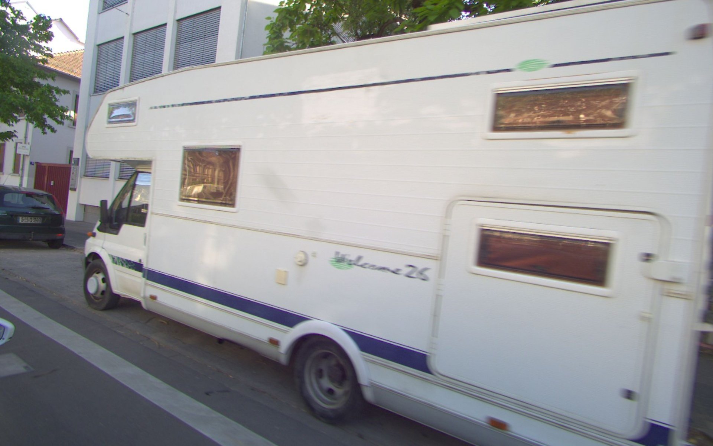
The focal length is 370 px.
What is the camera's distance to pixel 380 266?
8.54ft

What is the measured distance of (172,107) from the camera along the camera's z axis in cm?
384

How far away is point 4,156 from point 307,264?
29614mm

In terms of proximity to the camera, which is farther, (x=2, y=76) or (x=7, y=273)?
(x=2, y=76)

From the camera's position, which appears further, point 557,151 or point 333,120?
point 333,120

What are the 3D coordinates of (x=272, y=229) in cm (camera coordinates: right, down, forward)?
(-74, -3, 315)

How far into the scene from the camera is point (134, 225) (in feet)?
14.6

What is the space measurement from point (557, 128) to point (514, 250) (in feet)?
2.27

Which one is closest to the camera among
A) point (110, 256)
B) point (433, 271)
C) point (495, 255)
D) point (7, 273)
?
point (495, 255)

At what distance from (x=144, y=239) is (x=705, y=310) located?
4971mm

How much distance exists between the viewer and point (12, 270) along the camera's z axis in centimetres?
667

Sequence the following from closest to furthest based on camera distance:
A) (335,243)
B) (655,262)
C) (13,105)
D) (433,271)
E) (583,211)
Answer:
1. (655,262)
2. (583,211)
3. (433,271)
4. (335,243)
5. (13,105)

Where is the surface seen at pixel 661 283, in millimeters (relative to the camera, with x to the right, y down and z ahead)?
(1485, 235, 1795)

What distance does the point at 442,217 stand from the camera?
2.36 metres

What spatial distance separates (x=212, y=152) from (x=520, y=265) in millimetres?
3018

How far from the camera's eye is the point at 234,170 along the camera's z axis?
3399 millimetres

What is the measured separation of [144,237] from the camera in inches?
173

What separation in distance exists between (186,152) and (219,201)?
28.5 inches

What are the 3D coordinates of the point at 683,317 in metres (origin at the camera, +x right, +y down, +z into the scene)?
(1.56, 0.39, 1.76)

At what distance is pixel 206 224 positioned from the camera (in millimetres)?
3562

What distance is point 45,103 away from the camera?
40.8ft

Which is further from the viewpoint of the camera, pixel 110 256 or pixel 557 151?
pixel 110 256

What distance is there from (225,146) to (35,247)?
9454mm
